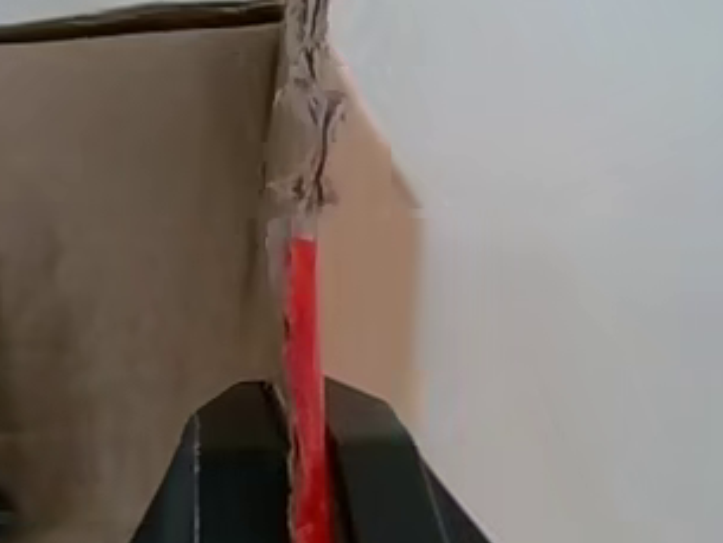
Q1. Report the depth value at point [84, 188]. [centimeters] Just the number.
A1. 13.7

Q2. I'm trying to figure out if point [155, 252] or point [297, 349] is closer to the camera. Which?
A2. point [297, 349]

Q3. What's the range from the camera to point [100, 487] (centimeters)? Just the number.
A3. 12.3

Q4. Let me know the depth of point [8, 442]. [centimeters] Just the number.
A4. 12.8

